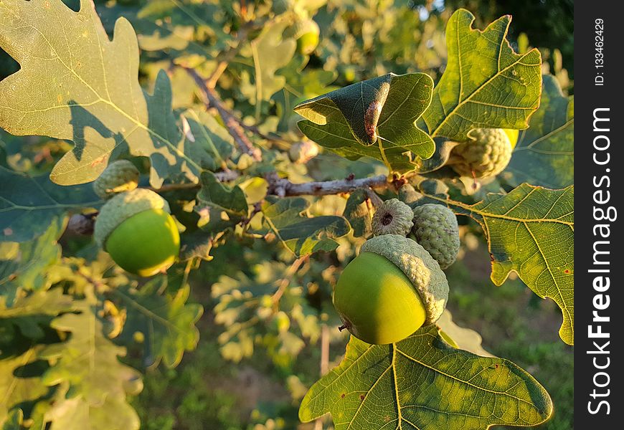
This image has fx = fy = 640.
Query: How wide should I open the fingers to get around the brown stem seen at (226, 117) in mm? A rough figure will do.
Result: 4 millimetres
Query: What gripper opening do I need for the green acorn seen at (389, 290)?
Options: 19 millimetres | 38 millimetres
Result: 19 millimetres
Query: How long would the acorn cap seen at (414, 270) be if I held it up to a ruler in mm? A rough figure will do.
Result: 19 millimetres
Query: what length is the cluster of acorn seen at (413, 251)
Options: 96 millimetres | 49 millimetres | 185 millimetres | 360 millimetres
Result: 49 millimetres
